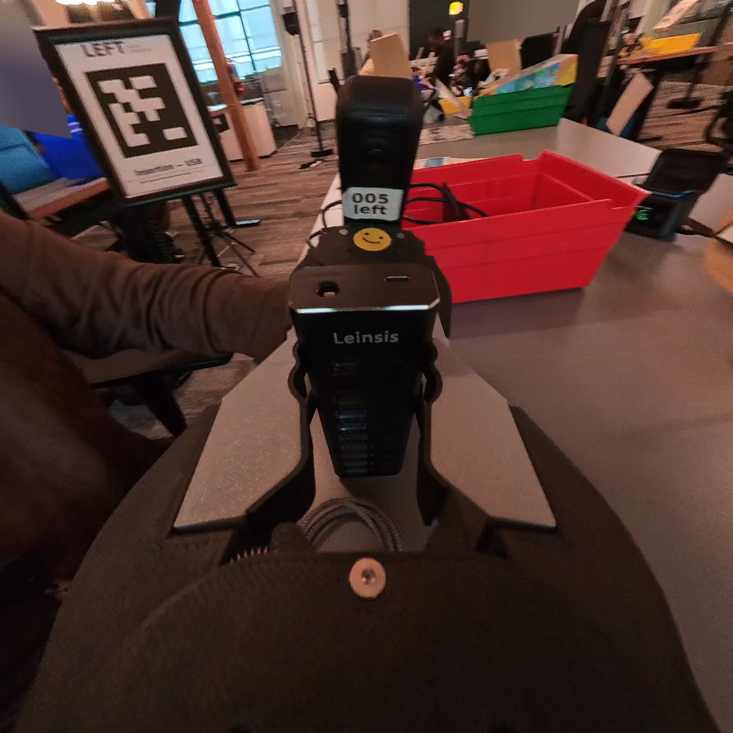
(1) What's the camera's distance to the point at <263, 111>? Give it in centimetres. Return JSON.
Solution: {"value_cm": 495.9}
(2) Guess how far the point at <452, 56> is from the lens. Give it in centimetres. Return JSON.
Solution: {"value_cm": 359.8}
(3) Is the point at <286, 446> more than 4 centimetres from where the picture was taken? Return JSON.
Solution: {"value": true}
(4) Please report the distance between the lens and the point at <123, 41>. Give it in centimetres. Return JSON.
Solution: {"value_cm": 59.8}
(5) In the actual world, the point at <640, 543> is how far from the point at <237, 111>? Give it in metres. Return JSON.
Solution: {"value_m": 5.766}
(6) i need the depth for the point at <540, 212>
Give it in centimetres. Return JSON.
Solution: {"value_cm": 28.8}
